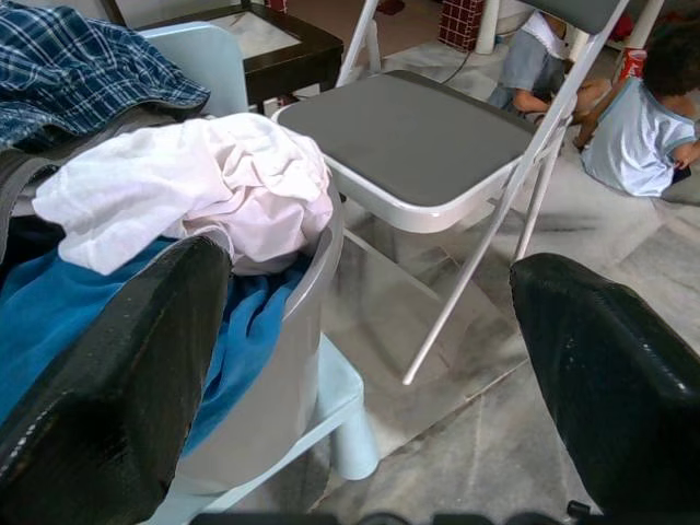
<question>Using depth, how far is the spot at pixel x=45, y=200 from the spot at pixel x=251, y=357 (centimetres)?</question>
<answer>About 13.6 cm.</answer>
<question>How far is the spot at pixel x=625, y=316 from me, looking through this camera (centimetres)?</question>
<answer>About 6.8 cm.</answer>
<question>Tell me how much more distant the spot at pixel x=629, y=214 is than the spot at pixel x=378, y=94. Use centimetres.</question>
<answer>About 35.1 cm.</answer>
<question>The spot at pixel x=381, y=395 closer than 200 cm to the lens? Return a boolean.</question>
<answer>True</answer>
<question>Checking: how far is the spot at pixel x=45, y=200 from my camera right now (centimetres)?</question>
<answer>About 23.4 cm.</answer>
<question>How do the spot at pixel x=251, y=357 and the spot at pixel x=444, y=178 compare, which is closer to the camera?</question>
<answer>The spot at pixel x=251, y=357.</answer>
